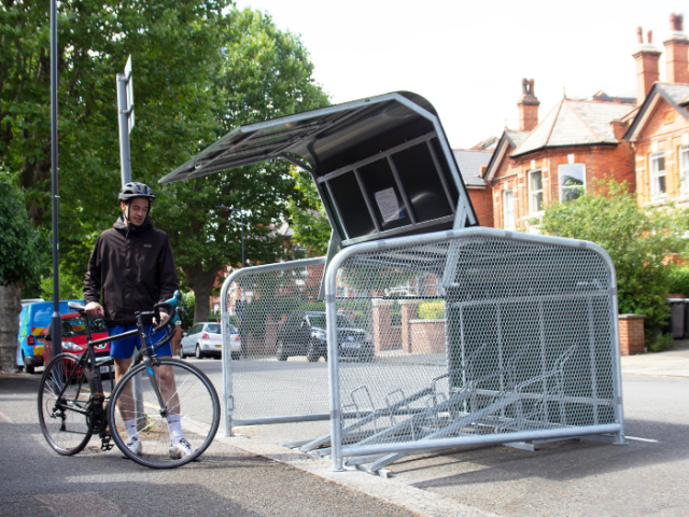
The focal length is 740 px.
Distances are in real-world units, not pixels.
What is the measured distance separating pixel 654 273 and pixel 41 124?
663 inches

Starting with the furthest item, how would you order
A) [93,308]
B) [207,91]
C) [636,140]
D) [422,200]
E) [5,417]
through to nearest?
[636,140]
[207,91]
[5,417]
[422,200]
[93,308]

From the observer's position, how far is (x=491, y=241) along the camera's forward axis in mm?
5391

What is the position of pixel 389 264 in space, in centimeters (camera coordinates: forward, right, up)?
(582, 35, -5)

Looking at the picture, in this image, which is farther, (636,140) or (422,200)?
(636,140)

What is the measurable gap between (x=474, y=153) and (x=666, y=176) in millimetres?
18695

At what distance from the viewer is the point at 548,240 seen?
559 cm

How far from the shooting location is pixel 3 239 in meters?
14.2

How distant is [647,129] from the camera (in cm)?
3161

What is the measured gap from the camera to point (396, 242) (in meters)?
4.93

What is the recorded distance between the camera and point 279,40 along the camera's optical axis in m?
40.8

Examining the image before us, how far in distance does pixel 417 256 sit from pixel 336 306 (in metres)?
1.13

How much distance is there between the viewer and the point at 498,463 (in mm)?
5508

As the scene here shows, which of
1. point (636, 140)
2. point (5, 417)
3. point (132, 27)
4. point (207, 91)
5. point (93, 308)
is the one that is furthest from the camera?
point (636, 140)

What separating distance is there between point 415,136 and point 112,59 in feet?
51.5

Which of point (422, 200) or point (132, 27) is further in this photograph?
point (132, 27)

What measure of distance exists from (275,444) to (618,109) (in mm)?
35350

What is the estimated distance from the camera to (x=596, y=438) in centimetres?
624

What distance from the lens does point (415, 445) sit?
4980 mm

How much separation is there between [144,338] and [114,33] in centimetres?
1670

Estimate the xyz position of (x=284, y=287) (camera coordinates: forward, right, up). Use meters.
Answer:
(6.84, -0.55, -0.26)

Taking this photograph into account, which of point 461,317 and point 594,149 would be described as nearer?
point 461,317

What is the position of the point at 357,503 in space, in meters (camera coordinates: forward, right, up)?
(4.23, 0.08, -1.39)
